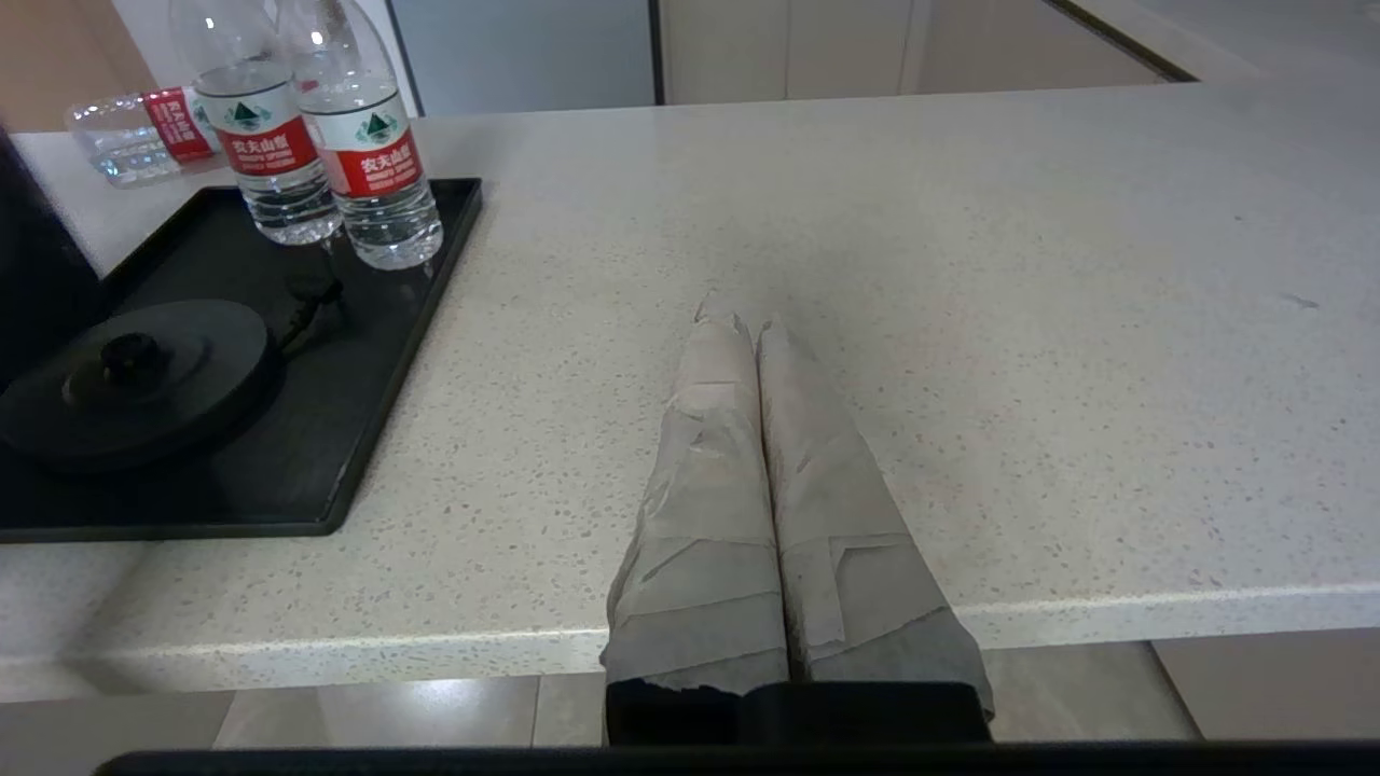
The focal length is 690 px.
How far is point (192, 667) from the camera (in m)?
0.30
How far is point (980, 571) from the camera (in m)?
0.30
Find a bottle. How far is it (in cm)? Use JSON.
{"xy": [328, 36], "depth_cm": 40.5}
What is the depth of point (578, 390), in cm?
39.4
